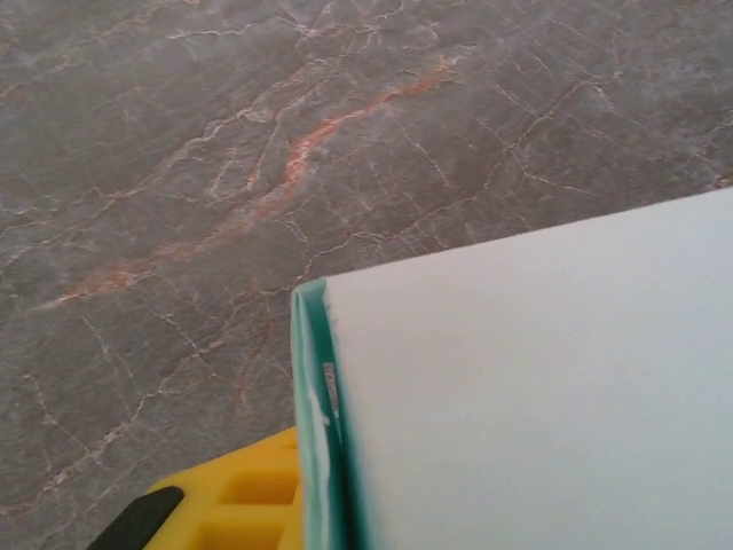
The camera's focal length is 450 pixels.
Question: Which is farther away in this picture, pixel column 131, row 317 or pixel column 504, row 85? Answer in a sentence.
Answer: Comparing pixel column 131, row 317 with pixel column 504, row 85, the object at greater depth is pixel column 504, row 85.

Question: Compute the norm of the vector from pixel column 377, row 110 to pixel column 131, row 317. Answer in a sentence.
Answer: The distance separating pixel column 377, row 110 and pixel column 131, row 317 is roughly 11.7 cm.

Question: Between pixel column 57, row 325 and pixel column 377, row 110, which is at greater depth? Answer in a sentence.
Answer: Between pixel column 57, row 325 and pixel column 377, row 110, the object deeper in the scene is pixel column 377, row 110.

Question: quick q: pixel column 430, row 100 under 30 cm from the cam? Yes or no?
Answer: yes

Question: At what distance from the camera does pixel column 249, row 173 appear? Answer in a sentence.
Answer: The camera depth at pixel column 249, row 173 is 16.5 cm.

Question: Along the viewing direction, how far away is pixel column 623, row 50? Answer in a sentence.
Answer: From the lens, pixel column 623, row 50 is about 19.2 cm away.

